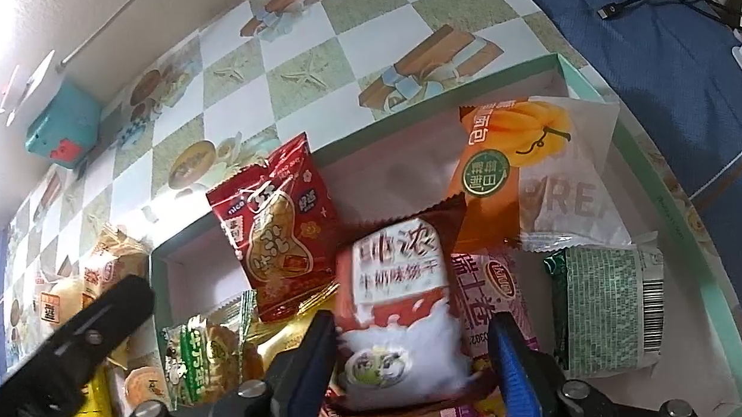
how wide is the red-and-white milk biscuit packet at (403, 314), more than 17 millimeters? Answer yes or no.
yes
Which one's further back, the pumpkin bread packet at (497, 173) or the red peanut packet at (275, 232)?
red peanut packet
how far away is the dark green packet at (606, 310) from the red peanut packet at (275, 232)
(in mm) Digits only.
160
